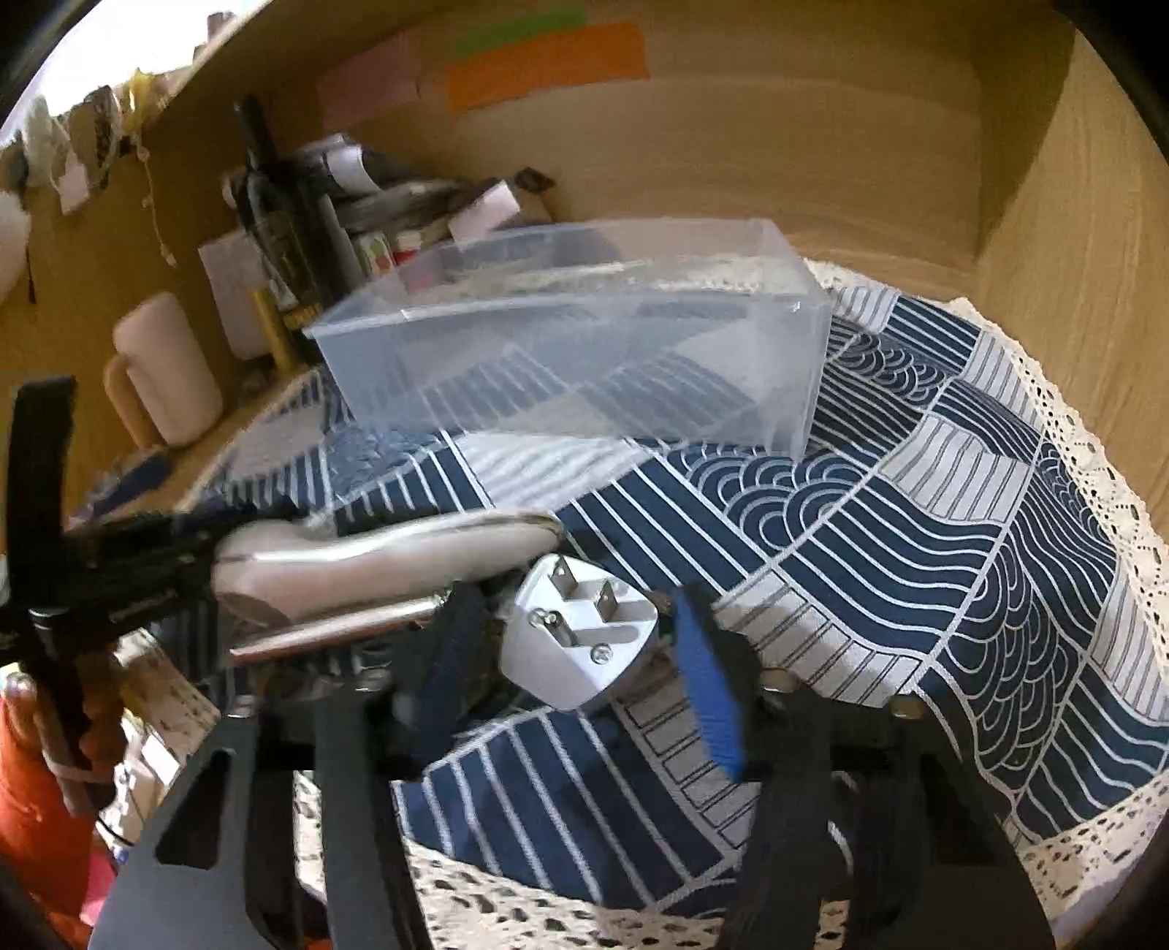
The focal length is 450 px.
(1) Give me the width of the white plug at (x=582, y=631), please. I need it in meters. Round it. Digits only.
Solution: 0.04
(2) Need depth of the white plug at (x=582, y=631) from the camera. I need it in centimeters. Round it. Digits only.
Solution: 11
